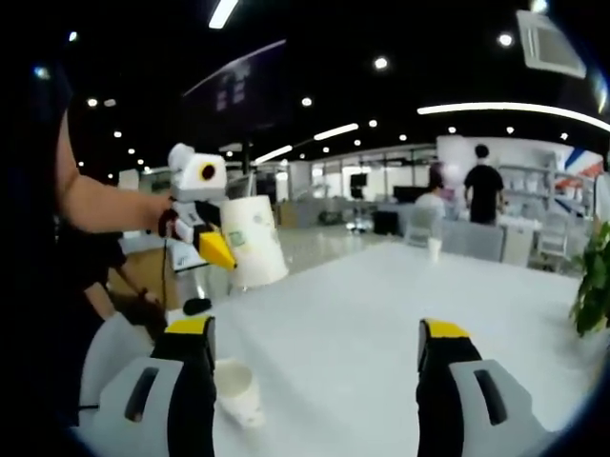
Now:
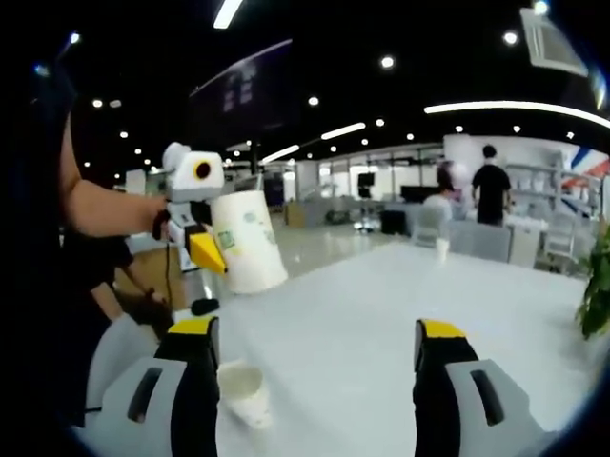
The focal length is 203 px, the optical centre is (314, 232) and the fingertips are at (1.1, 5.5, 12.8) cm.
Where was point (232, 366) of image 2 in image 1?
[222, 364]
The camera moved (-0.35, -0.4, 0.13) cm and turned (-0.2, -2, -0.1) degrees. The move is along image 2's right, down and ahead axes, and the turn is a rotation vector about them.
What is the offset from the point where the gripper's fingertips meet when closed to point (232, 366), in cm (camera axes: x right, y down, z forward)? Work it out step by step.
Match in image 1: (222, 364)
Lens distortion: too large to triangulate
Depth ~ 22.2 cm
Right of the camera ~ -11.7 cm
Down from the camera ~ 18.9 cm
Offset = (right, down, depth) - fingertips = (-11.7, 18.9, 22.2) - (1.1, 5.5, 12.8) = (-12.8, 13.4, 9.4) cm
If I closed now, would that point be between the fingertips? no
